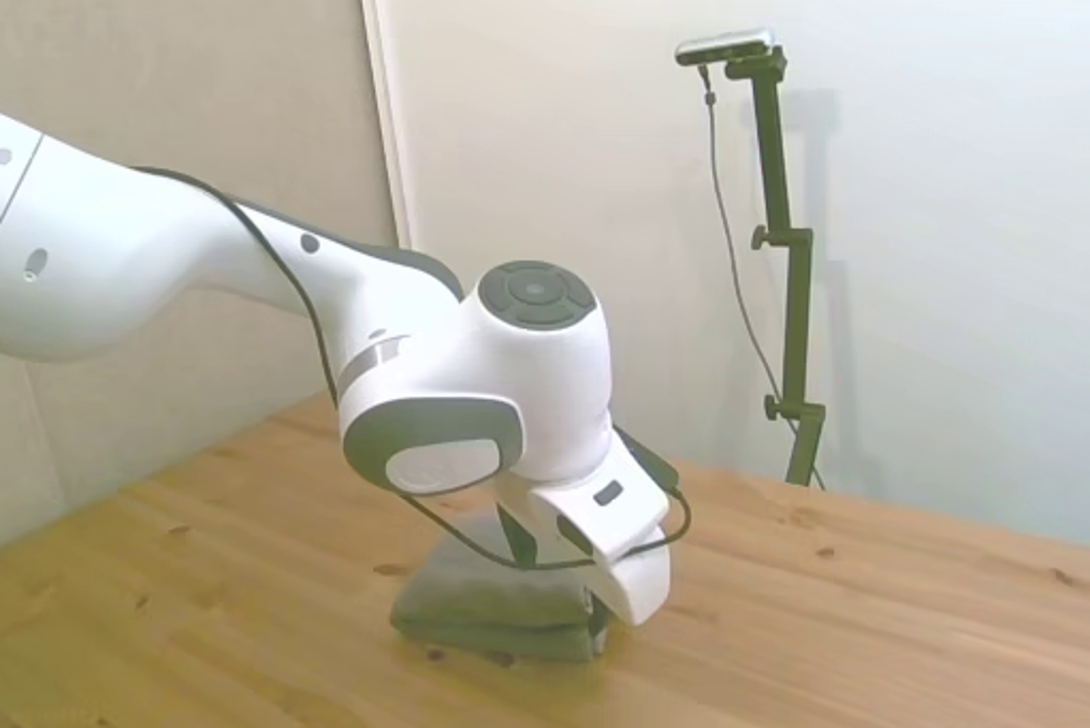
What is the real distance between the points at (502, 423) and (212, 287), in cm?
20.3
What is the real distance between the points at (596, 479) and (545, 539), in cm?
10.6
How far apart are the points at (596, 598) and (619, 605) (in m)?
0.05
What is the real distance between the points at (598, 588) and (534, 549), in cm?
13.8
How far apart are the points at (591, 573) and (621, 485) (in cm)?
8.5
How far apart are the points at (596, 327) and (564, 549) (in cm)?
21.2
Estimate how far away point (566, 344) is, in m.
0.48
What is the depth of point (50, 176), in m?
0.39
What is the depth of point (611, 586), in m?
0.59
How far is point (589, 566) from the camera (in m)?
0.60
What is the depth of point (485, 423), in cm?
49.1
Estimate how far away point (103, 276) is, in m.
0.39
